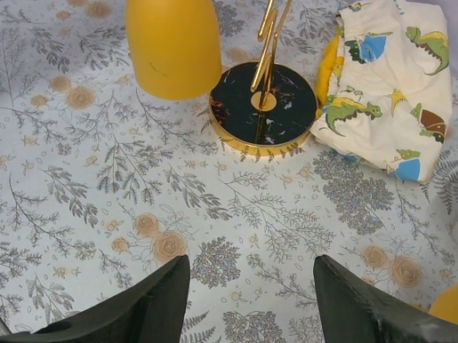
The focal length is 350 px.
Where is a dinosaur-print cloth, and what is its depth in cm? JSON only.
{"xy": [386, 113], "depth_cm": 45.7}
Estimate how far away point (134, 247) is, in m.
0.409
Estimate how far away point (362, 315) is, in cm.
8.6
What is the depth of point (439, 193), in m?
0.473
